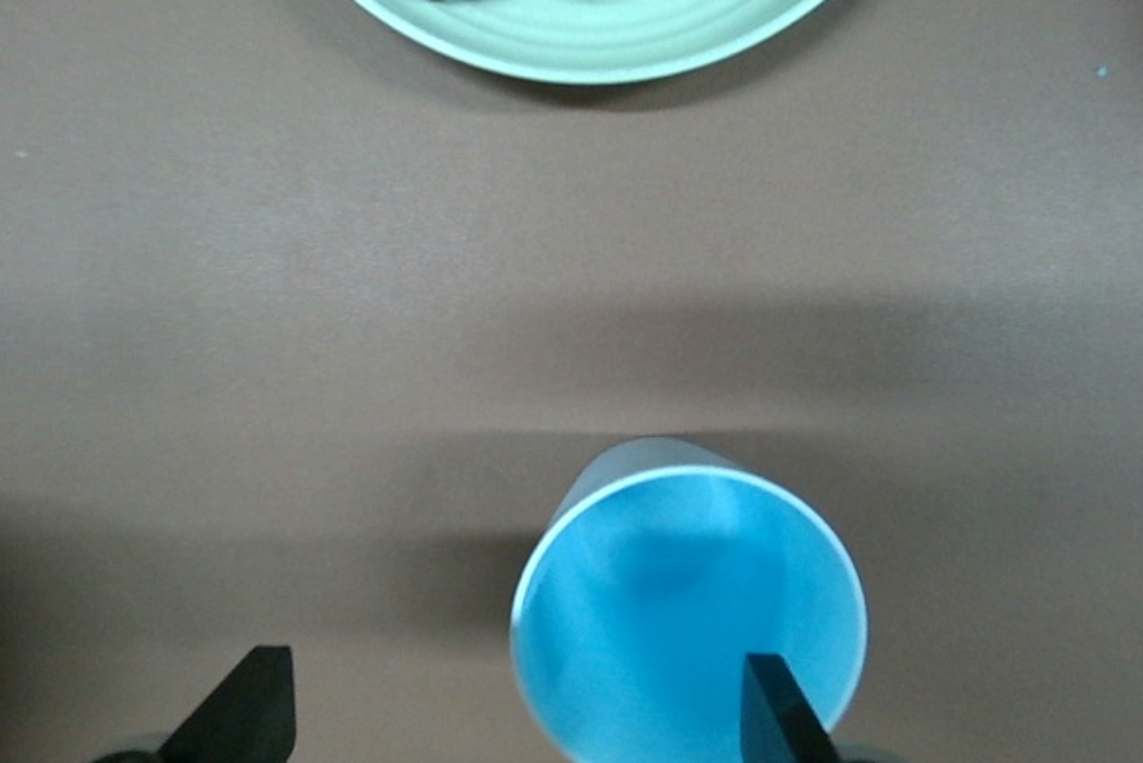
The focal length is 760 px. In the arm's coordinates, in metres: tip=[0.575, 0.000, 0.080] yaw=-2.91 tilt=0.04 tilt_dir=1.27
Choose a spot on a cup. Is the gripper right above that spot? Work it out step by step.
Cup: pixel (675, 565)
Spot straight below the gripper: (521, 682)
Offset right in the picture ≈ 0.043 m
Offset up in the picture ≈ 0.000 m
Picture right, in the arm's axes = (cos(yaw), sin(yaw)) = (cos(-2.91), sin(-2.91)) = (-0.973, -0.230)
Picture up, in the arm's axes = (-sin(yaw), cos(yaw)) = (0.230, -0.973)
Move = offset right · picture right + offset up · picture up = 0.043 · (-0.973, -0.230) + 0.000 · (0.230, -0.973) = (-0.042, -0.010) m
Target = tip + move = (0.575, 0.000) + (-0.042, -0.010) = (0.533, -0.010) m
Length of the move = √((-0.042)² + (-0.010)²) = 0.043 m
Lined up (within 0.02 m)? 0.043 ≥ 0.02, so no
